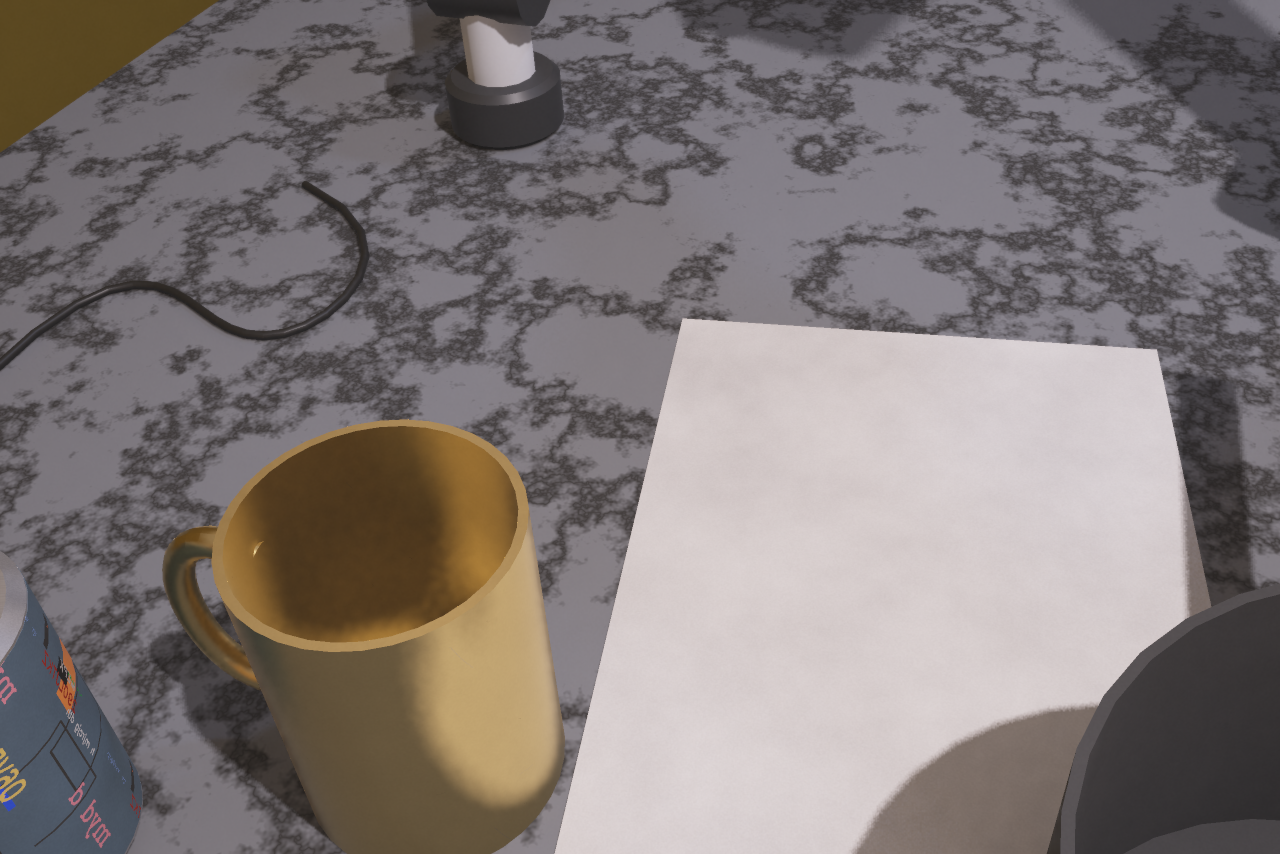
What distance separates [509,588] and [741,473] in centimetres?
19.9

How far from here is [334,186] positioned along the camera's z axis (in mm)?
709

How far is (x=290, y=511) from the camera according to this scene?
381 millimetres

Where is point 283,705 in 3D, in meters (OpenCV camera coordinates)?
(-0.100, 0.078, 0.346)

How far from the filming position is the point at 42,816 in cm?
36.0

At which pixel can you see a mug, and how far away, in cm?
(377, 566), 41.9 cm

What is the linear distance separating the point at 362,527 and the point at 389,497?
15mm

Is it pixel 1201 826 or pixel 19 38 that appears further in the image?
pixel 19 38

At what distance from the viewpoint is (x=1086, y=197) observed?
66.3 centimetres

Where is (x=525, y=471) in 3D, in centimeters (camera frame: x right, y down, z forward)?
(-4.9, 1.9, 52.8)

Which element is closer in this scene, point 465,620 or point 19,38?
point 465,620

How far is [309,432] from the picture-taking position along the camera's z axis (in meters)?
0.553

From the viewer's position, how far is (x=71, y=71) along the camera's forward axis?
2.617 ft

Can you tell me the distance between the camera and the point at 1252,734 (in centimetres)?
35.7

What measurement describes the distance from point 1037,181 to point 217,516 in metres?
0.459

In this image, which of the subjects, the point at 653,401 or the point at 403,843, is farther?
the point at 653,401

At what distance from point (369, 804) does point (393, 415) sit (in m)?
0.227

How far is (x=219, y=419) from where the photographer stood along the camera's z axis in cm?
56.3
